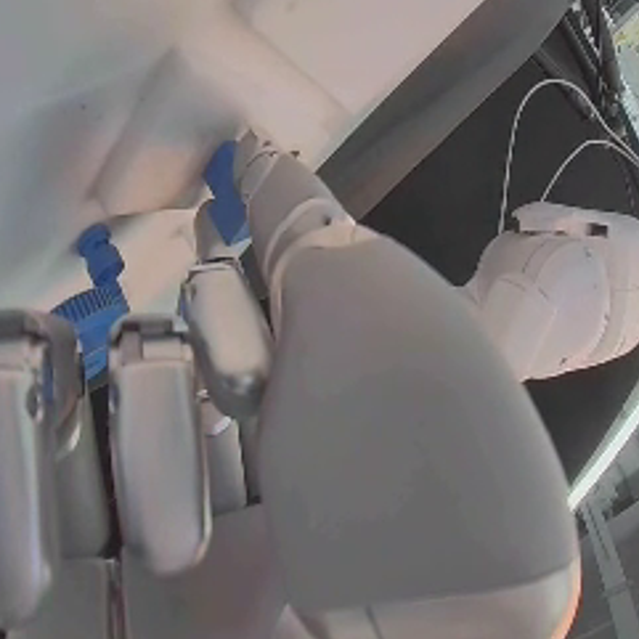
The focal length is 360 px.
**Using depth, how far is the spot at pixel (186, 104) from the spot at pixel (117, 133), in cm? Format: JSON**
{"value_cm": 2.2}

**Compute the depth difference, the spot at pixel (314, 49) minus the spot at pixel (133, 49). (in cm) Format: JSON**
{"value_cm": 4.0}

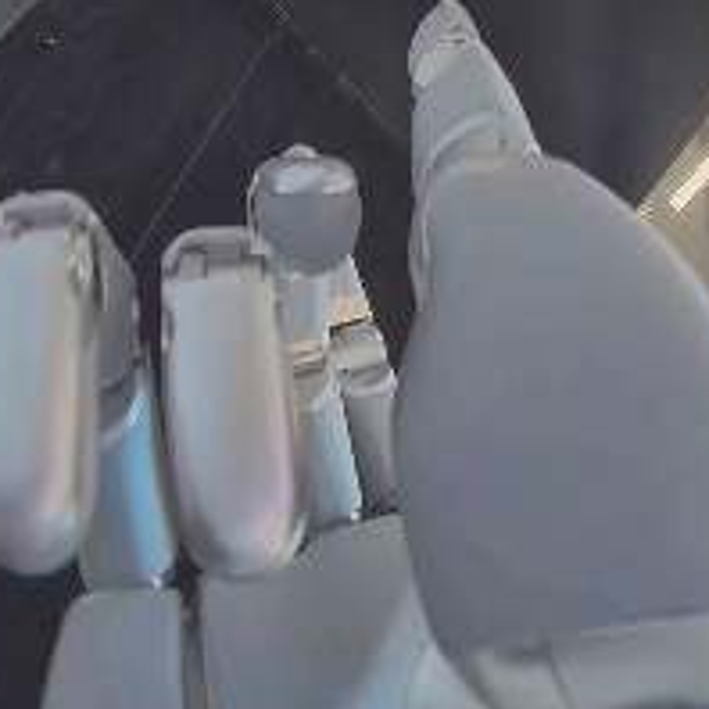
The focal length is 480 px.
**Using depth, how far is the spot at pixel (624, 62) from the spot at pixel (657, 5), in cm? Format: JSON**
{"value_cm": 14.6}

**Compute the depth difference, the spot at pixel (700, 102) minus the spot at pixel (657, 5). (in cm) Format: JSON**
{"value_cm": 14.1}

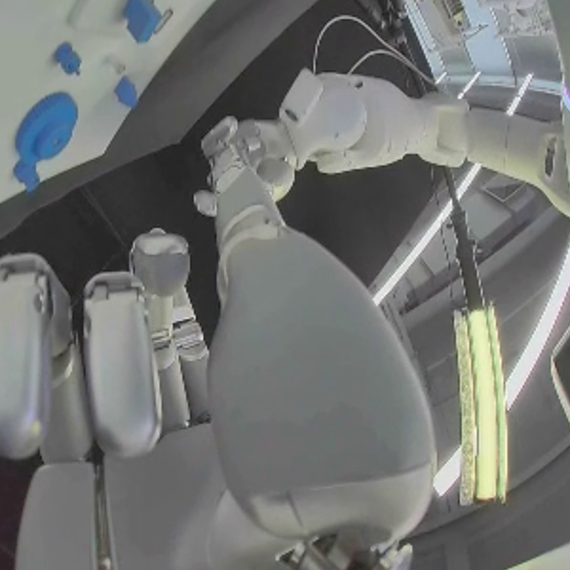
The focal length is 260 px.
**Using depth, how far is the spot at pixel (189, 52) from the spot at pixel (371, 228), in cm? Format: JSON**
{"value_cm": 119.2}

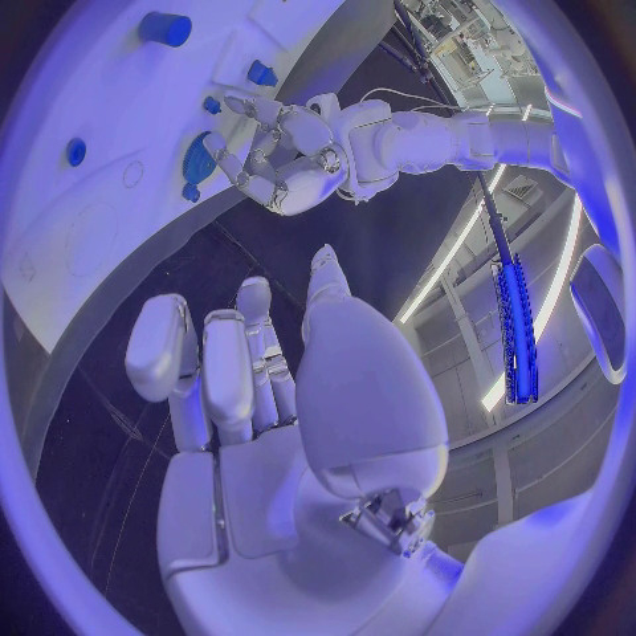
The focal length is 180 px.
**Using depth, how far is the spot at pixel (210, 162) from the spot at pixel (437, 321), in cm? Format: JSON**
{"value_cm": 329.0}

